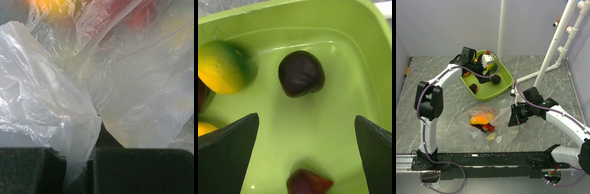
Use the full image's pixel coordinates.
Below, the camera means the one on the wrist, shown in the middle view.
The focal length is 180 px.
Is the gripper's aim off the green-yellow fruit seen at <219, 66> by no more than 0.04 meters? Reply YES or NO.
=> NO
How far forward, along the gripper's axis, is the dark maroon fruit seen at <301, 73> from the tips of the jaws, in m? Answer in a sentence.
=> Counting only the direction the gripper points, the dark maroon fruit seen at <301, 73> is ahead of the jaw tips by 0.082 meters.
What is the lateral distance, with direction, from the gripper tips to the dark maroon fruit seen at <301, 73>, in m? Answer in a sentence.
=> The horizontal offset in the image from the tool tip to the dark maroon fruit seen at <301, 73> is 0.010 meters left.
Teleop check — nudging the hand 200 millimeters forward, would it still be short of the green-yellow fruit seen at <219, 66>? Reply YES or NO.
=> NO
